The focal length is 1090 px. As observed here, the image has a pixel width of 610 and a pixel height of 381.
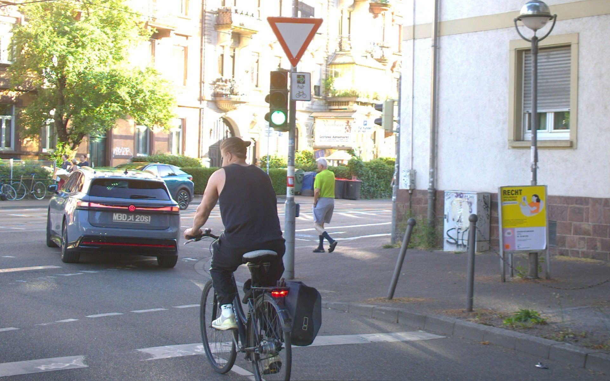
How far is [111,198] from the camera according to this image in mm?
16591

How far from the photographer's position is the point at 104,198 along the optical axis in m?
16.6

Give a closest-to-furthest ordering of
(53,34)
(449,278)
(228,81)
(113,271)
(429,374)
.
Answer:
1. (429,374)
2. (449,278)
3. (113,271)
4. (53,34)
5. (228,81)

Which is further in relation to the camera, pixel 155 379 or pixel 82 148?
pixel 82 148

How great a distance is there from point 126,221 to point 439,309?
20.5 ft

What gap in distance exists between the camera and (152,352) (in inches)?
357

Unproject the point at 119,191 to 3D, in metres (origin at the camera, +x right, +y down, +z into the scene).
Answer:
(-2.84, 0.02, 16.67)

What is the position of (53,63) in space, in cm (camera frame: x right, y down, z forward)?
(-962, -483, 4167)

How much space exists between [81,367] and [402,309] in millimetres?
4685

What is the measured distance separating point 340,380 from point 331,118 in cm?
5258

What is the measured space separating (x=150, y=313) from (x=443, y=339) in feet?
10.4

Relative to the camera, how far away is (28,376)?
7.93m

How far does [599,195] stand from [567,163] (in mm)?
816

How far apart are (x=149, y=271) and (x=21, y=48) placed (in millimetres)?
30376

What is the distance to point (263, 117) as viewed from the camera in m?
61.3

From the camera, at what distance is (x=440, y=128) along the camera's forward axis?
19765 mm

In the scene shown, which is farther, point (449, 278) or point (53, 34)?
point (53, 34)

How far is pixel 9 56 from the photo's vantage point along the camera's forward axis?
4582cm

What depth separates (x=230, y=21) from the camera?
57.8m

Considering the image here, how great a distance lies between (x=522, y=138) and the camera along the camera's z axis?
18313 millimetres

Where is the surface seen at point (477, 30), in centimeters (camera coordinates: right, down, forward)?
(303, -280, 1916)

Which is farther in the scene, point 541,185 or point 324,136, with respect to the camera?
point 324,136

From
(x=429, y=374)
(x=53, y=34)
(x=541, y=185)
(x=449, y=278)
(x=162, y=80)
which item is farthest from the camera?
(x=162, y=80)
